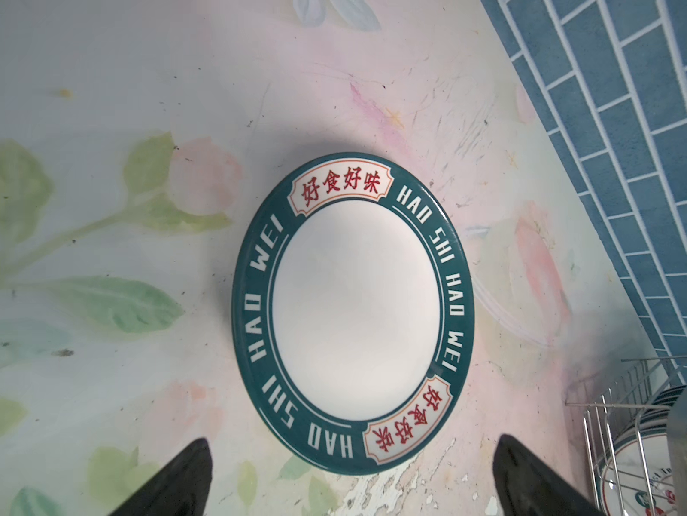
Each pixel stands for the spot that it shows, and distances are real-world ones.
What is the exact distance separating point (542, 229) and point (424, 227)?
0.829 ft

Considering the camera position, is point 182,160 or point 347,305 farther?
point 347,305

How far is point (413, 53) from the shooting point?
0.984 feet

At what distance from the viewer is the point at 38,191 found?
142mm

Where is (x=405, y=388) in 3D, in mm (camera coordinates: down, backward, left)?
(98, -222, -49)

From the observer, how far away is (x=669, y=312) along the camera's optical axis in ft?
1.834

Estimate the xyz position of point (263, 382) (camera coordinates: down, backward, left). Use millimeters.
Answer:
(63, -155, 44)

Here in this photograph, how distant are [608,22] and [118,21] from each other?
490 millimetres

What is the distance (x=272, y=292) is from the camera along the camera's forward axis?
183 millimetres

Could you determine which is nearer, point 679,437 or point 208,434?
point 208,434

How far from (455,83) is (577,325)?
1.192 ft

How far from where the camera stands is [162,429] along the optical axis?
14.9 cm

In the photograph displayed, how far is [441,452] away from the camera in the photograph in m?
0.245

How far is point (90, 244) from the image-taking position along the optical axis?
148mm

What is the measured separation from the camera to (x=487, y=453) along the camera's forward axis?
0.907ft

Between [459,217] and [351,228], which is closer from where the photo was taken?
[351,228]

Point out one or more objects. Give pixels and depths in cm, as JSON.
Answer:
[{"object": "plate", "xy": [351, 313], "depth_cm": 21.8}]

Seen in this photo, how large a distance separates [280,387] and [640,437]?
1.351 feet
